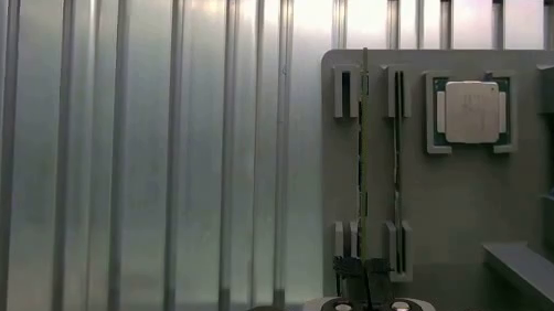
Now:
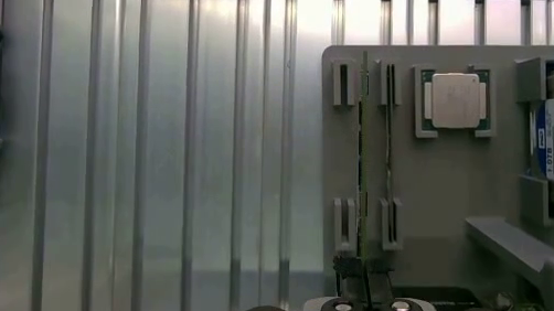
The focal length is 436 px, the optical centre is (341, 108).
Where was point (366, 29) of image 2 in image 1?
[371, 31]
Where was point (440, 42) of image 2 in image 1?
[454, 46]
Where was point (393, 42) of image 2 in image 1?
[401, 46]
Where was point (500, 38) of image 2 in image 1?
[520, 41]
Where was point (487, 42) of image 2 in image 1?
[506, 46]
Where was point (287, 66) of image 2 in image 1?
[282, 72]
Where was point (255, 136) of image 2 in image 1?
[246, 150]
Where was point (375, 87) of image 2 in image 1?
[381, 96]
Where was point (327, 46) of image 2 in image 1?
[327, 50]
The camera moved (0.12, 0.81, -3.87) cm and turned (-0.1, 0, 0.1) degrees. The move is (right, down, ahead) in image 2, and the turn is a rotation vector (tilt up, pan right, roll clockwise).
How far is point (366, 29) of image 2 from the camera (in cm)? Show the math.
In image 1: (371, 31)
Lens distortion: small
With the camera's turn undone = (371, 31) rotated by (0.1, 0, -0.1) degrees = (371, 30)
Shift in x = 371 - 366 = 5 px, too small to triangulate
Depth ≈ 35.9 cm
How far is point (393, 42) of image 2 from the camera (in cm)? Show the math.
In image 1: (401, 46)
Lens distortion: small
With the camera's turn undone = (401, 46) rotated by (0.1, 0, -0.1) degrees = (401, 45)
Shift in x = 401 - 393 = 8 px, too small to triangulate
Depth ≈ 36.0 cm
